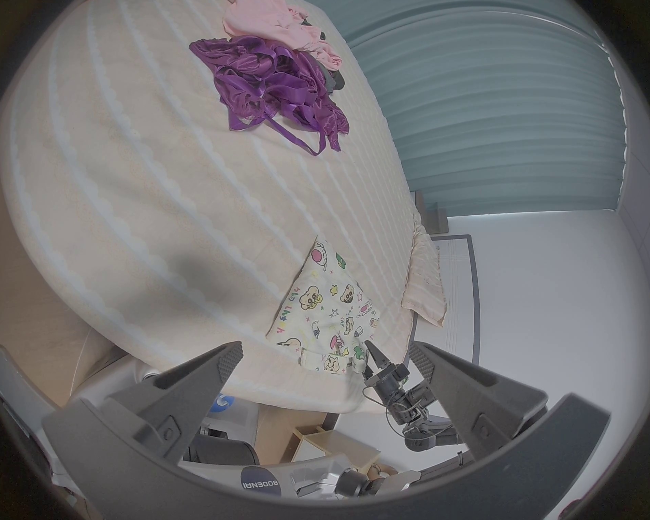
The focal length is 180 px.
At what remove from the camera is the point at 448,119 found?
918 millimetres

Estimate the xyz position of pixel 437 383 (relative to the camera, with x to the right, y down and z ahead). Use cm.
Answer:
(5.3, 5.8, 6.4)

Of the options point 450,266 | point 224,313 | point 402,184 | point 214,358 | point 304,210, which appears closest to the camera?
point 214,358

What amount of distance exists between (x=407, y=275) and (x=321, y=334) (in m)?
0.813

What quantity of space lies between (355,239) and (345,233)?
0.051 metres

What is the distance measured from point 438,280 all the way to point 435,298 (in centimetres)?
23.1

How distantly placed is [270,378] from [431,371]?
0.912 feet

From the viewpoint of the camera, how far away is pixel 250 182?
244mm

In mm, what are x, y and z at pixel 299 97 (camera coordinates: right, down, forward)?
(-46, -292, 245)

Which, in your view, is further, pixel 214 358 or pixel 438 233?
pixel 438 233

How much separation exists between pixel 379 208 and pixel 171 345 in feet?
2.310

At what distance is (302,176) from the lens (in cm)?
33.1

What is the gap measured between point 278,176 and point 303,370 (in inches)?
14.46

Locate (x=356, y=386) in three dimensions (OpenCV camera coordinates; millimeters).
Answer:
(100, 404, 486)

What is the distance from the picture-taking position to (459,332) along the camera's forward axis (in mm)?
896

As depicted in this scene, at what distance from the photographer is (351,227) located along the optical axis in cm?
47.6

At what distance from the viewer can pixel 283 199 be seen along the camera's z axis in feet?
0.963

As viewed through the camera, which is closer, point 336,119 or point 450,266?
point 336,119

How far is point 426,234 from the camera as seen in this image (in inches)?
46.05

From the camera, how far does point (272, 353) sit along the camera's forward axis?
263 millimetres

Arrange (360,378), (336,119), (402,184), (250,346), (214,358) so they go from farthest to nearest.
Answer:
(402,184) → (360,378) → (336,119) → (250,346) → (214,358)

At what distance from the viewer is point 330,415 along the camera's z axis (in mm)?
990

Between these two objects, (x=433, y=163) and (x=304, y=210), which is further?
(x=433, y=163)
